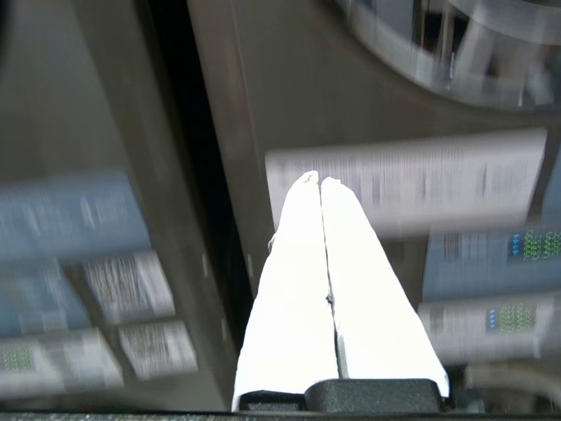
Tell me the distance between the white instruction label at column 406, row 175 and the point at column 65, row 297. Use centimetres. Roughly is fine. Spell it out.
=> forty-four centimetres
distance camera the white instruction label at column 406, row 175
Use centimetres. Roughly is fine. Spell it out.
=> thirty-nine centimetres
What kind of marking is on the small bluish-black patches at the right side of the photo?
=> Rows of small green marks
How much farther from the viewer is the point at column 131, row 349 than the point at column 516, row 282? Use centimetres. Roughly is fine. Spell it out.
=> seven centimetres
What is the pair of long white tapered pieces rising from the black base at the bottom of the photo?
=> They are the fingers of the gripper.
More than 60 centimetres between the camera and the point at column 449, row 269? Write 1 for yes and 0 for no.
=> 0
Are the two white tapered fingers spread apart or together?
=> They are together, with only a thin seam between them.
